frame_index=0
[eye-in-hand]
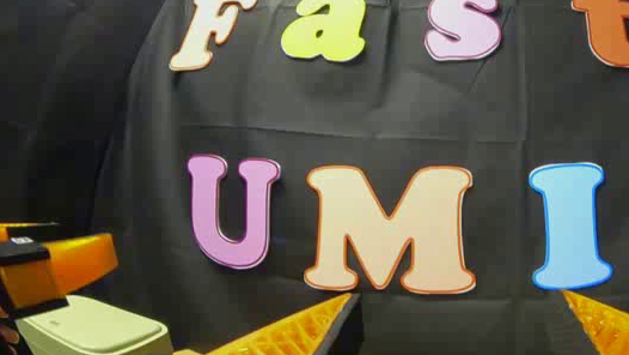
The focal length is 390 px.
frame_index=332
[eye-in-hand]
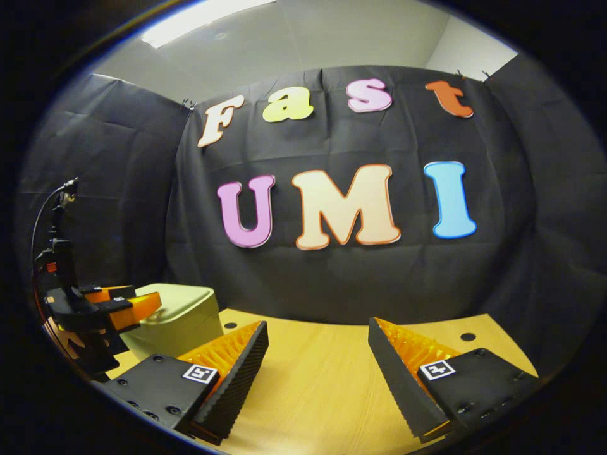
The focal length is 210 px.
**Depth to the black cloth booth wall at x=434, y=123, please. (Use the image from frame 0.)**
79.7 cm

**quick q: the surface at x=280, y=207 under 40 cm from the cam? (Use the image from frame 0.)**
No

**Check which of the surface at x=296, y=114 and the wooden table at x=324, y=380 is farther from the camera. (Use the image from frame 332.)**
The surface at x=296, y=114

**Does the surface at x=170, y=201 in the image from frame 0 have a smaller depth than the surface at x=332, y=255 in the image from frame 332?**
No

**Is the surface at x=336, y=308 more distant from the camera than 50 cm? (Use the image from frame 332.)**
Yes

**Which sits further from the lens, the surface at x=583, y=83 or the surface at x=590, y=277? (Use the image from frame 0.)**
The surface at x=583, y=83

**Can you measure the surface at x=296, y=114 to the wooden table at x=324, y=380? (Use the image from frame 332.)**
104.8 cm

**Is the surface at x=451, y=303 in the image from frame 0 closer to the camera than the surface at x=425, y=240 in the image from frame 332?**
No

